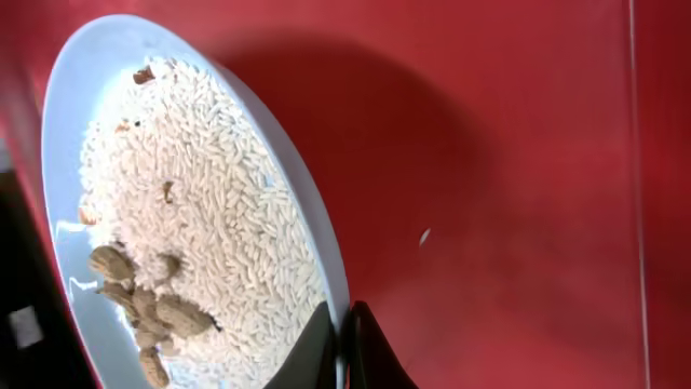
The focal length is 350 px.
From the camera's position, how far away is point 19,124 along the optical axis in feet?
0.61

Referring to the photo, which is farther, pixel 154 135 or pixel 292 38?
pixel 292 38

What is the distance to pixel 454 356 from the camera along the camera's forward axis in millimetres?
158

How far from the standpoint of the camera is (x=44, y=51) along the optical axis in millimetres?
180

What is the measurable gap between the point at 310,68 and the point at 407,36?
0.135 feet

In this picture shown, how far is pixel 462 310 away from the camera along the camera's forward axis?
15.2 centimetres

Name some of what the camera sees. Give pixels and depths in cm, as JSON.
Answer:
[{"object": "plate", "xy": [63, 141], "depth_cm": 13.6}, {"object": "red tray", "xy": [518, 162], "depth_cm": 13.2}]

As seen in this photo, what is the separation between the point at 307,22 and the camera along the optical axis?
0.14 metres

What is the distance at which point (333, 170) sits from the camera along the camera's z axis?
0.15m

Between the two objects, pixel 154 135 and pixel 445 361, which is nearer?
pixel 154 135

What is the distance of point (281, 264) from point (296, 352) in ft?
0.14

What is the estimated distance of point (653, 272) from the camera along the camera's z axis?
12.6 cm

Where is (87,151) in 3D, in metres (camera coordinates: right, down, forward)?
(-0.102, -0.017, 0.137)

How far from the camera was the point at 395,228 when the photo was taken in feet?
0.50

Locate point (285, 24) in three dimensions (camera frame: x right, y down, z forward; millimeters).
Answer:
(-25, -71, 144)

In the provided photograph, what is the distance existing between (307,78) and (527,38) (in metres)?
0.08

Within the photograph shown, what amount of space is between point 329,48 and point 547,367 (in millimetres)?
162

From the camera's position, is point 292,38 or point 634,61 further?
point 292,38
